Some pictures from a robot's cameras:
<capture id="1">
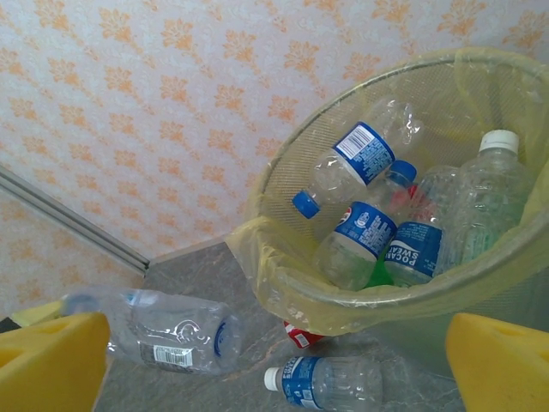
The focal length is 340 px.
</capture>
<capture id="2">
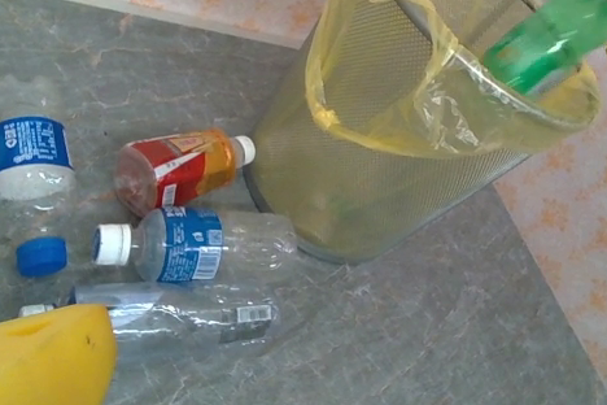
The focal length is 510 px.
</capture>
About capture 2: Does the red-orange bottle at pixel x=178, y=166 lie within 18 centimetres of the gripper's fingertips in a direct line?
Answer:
no
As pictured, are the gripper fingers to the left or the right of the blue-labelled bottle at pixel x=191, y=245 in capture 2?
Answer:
right
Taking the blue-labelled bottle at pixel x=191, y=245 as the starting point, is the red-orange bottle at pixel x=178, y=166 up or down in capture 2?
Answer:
up
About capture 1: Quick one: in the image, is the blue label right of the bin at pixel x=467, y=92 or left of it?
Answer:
left
